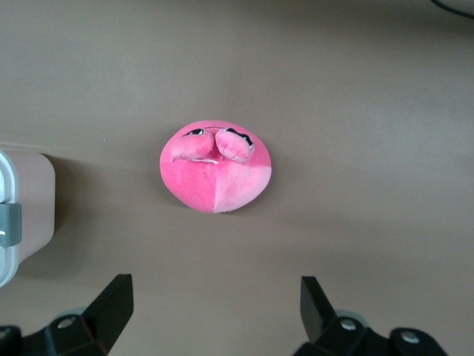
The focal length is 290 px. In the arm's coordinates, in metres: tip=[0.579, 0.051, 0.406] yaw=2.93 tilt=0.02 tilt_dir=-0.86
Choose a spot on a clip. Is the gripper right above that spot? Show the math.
Clip: pixel (8, 225)
Where the gripper would land: (232, 198)
Error right in the picture ≈ -0.315 m
Error up in the picture ≈ -0.027 m
Picture right, in the arm's axes = (cos(yaw), sin(yaw)) = (cos(2.93), sin(2.93)) = (-0.978, 0.210)
Picture up, in the arm's axes = (-sin(yaw), cos(yaw)) = (-0.210, -0.978)
Move = error right × picture right + error up × picture up = -0.315 × (-0.978, 0.210) + (-0.027) × (-0.210, -0.978) = (0.314, -0.040) m
New position = tip + move = (0.579, 0.051) + (0.314, -0.040) = (0.893, 0.011) m
Length of the move = √(0.314² + (-0.040)²) = 0.317 m
Lined up (within 0.02 m)? 0.317 ≥ 0.02, so no
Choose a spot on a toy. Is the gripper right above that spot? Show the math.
Toy: pixel (215, 167)
Where the gripper would land: (232, 198)
Error right in the picture ≈ -0.023 m
Error up in the picture ≈ 0.049 m
Picture right, in the arm's axes = (cos(yaw), sin(yaw)) = (cos(2.93), sin(2.93)) = (-0.978, 0.210)
Picture up, in the arm's axes = (-sin(yaw), cos(yaw)) = (-0.210, -0.978)
Move = error right × picture right + error up × picture up = -0.023 × (-0.978, 0.210) + 0.049 × (-0.210, -0.978) = (0.012, -0.053) m
New position = tip + move = (0.579, 0.051) + (0.012, -0.053) = (0.591, -0.002) m
Length of the move = √(0.012² + (-0.053)²) = 0.054 m
Lined up (within 0.02 m)? 0.054 ≥ 0.02, so no
